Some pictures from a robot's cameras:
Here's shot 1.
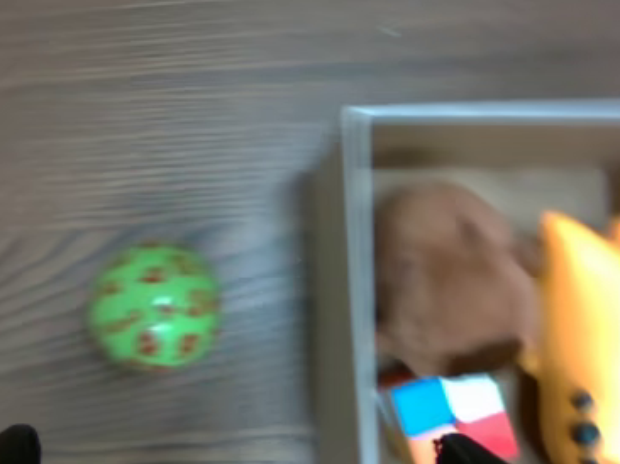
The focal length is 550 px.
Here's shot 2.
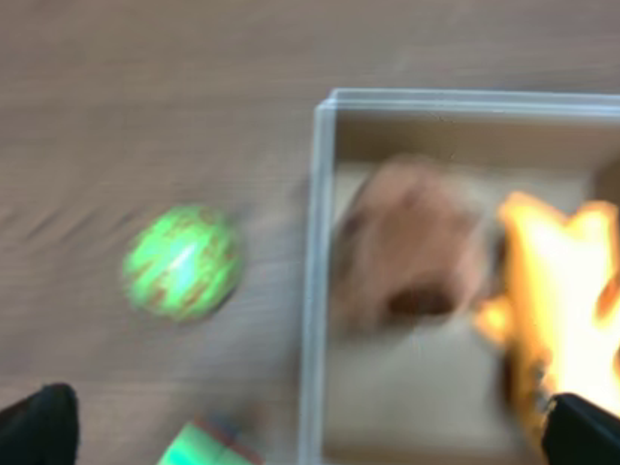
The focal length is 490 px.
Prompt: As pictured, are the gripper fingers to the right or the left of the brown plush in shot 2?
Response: left

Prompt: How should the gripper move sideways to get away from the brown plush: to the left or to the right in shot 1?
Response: left

